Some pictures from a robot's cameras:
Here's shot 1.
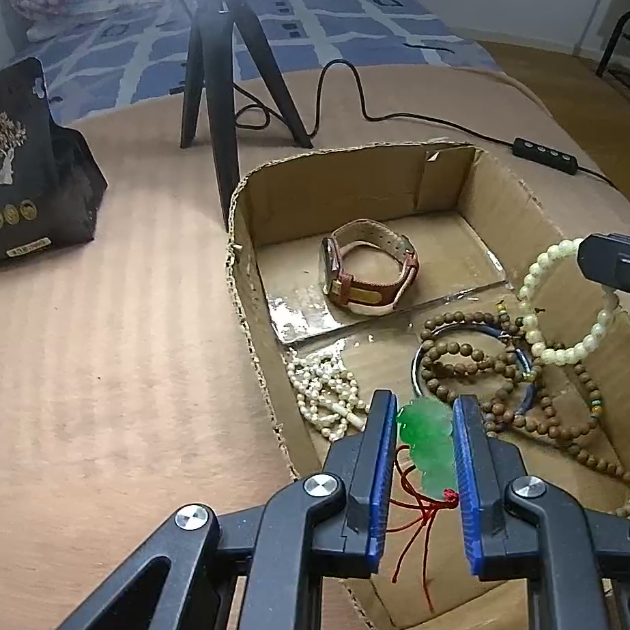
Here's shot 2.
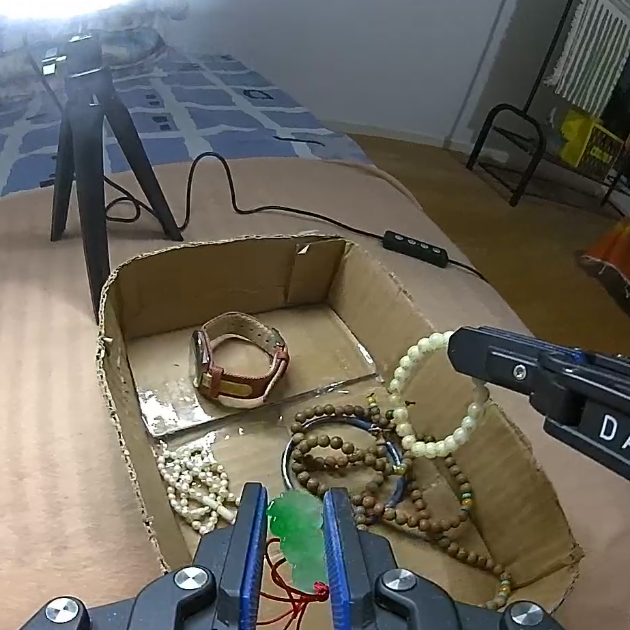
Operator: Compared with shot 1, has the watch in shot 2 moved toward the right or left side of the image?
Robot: left
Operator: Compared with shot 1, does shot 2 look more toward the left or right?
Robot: right
